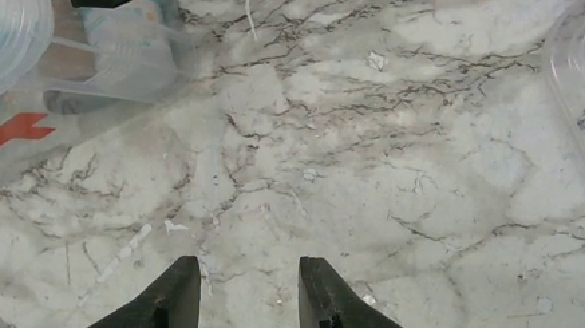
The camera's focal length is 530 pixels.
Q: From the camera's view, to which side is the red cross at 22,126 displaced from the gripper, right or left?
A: left
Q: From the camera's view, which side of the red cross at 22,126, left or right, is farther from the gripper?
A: left
